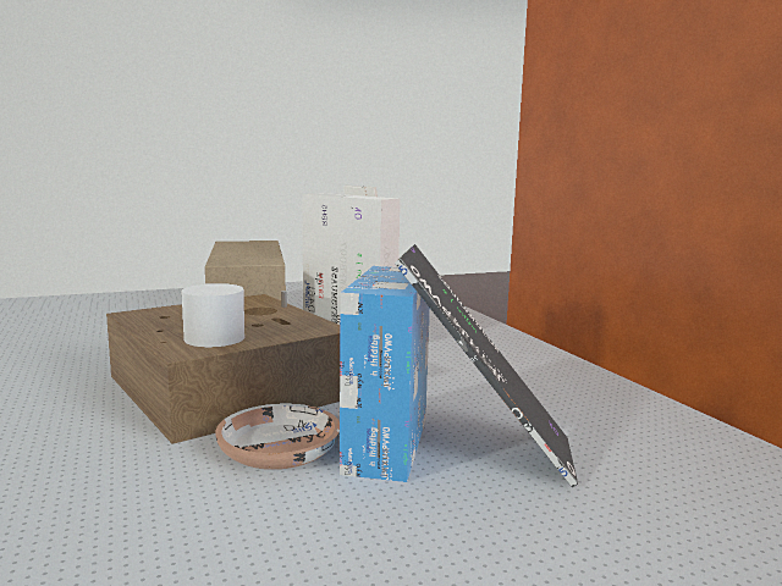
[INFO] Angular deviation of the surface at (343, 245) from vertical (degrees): 0
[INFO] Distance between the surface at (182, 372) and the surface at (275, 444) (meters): 0.091
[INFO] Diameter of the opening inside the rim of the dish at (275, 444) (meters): 0.086
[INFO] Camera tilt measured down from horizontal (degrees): 12
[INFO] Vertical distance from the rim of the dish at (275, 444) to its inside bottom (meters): 0.014
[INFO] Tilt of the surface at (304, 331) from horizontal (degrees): 0
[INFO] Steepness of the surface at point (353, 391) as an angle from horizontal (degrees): 90
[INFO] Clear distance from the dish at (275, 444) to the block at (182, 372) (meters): 0.004
